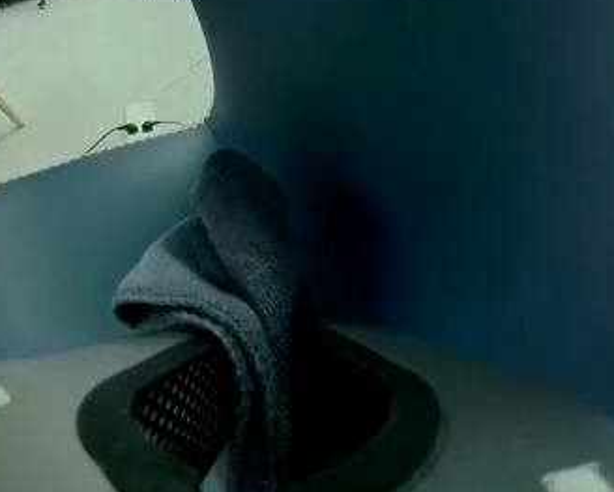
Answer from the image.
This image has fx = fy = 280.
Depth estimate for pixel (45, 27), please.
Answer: It's 0.850 metres away.
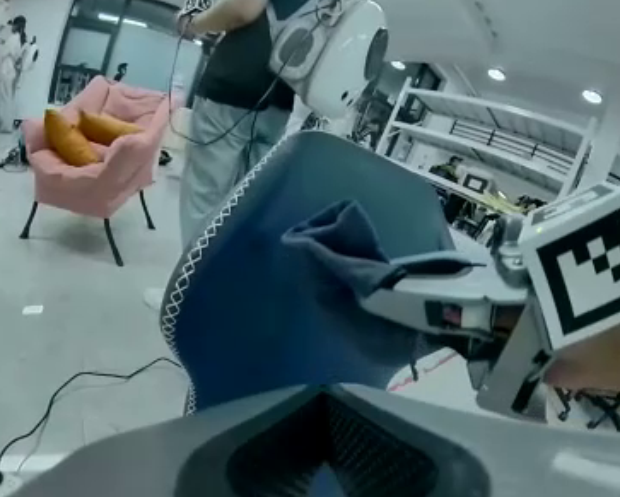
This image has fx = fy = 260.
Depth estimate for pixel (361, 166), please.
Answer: It's 0.299 metres away.
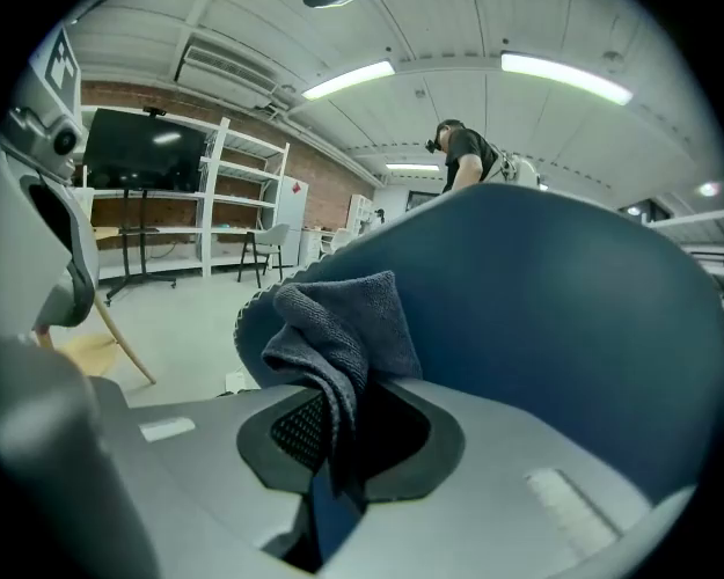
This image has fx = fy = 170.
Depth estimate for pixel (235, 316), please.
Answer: It's 1.225 metres away.
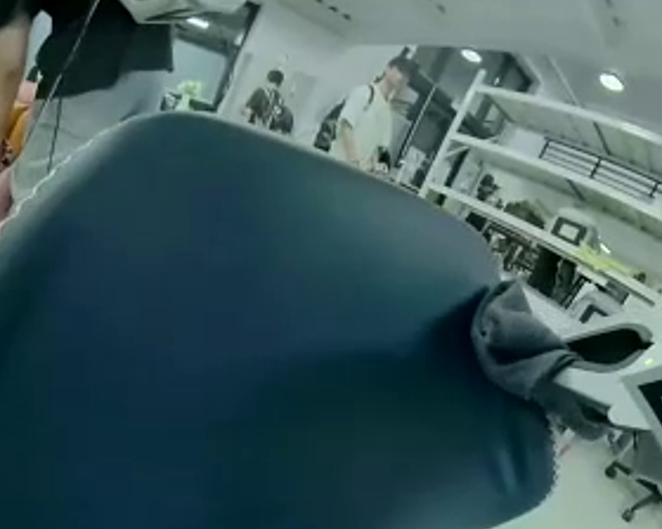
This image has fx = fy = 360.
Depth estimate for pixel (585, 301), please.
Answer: It's 1.858 metres away.
